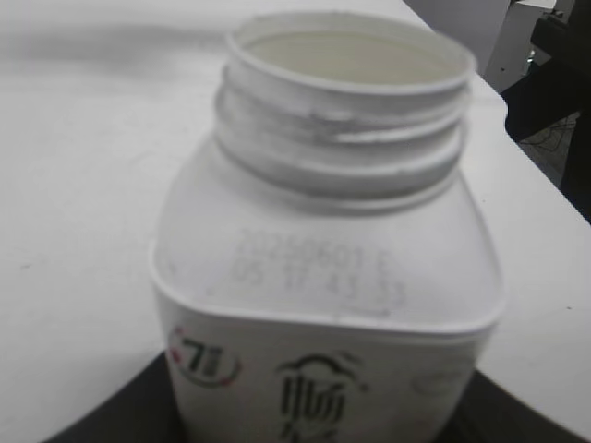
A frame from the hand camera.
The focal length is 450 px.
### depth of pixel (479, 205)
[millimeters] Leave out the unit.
225

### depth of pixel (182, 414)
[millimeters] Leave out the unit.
81

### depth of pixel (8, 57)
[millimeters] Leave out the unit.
313

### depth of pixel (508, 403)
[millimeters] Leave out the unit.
75

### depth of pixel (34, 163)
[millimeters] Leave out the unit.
222

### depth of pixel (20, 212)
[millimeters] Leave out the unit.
195

